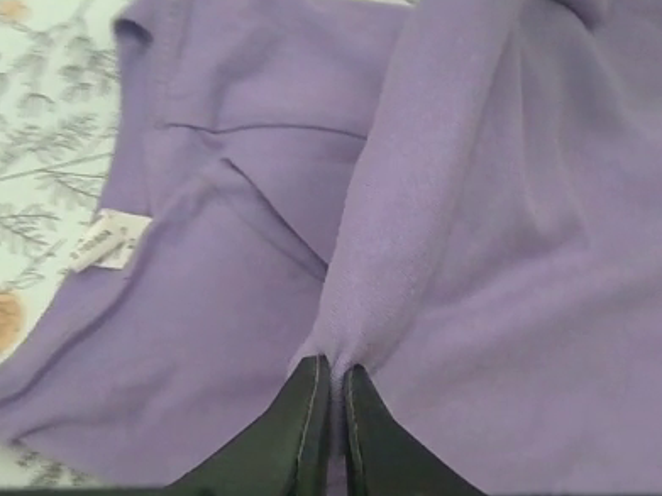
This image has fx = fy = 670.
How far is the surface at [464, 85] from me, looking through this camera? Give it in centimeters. Looks like 16.5 centimeters.
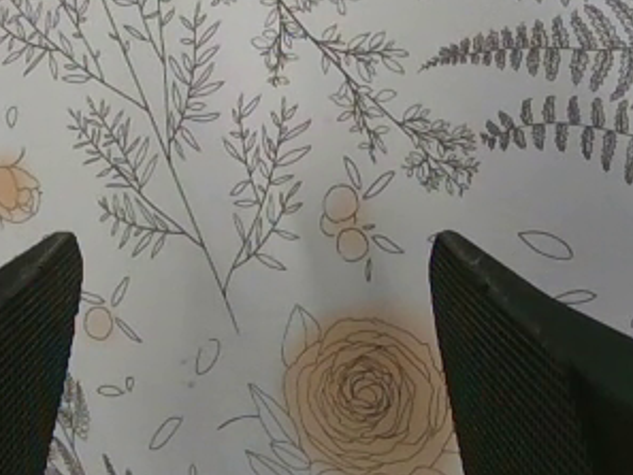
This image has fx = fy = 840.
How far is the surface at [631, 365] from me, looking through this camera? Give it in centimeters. Looks like 9.2 centimeters.
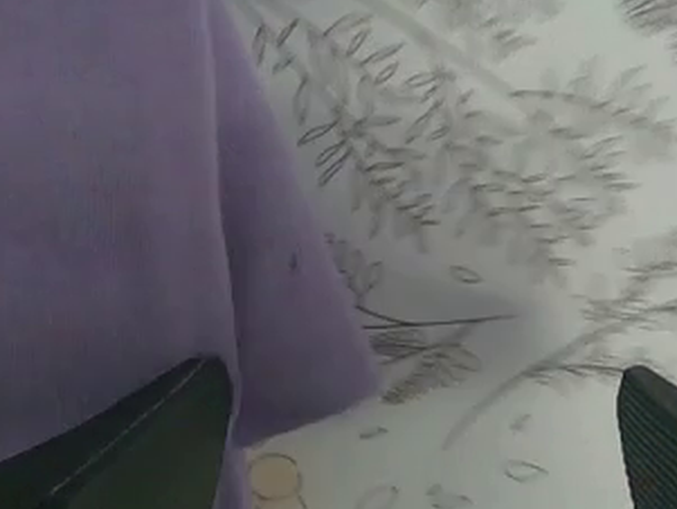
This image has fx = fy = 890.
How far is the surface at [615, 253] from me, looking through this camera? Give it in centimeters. Looks like 16.6 centimeters.
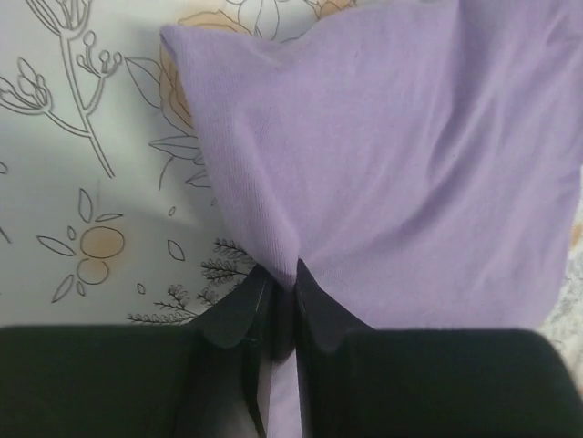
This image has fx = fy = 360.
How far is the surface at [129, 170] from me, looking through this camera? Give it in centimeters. Looks like 11.2 centimeters.
